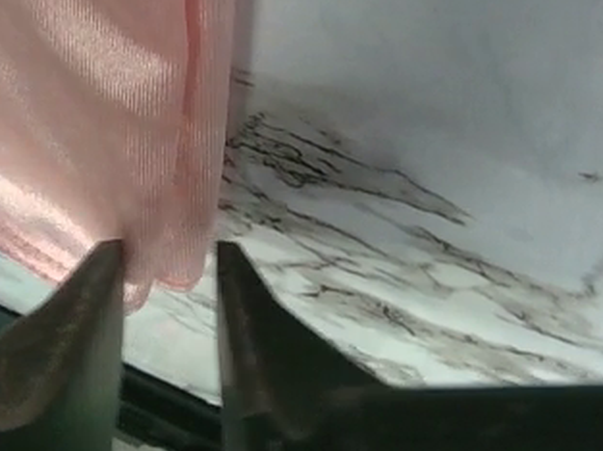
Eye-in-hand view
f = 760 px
Any idea how far the spot at pixel column 338, row 232 is from the spot at pixel column 257, row 120? (Unit: cm) Format: JSON Answer: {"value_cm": 3.3}
What distance is there between the spot at pixel column 355, row 259 and the spot at pixel column 428, row 122? (Unit: cm) Format: JSON Answer: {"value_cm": 5.0}
How far from the camera would you say the spot at pixel column 548, row 37 is? (Unit: cm) Format: JSON Answer: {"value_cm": 9.0}
Depth reading at the spot at pixel column 18, row 259? (Unit: cm) Format: JSON Answer: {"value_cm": 20.8}
What's the range from the camera to the spot at pixel column 355, row 259? (Unit: cm) Format: JSON Answer: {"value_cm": 15.6}
The spot at pixel column 257, row 120 or the spot at pixel column 338, row 232, which one's closer? Format: JSON Answer: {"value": "spot at pixel column 257, row 120"}
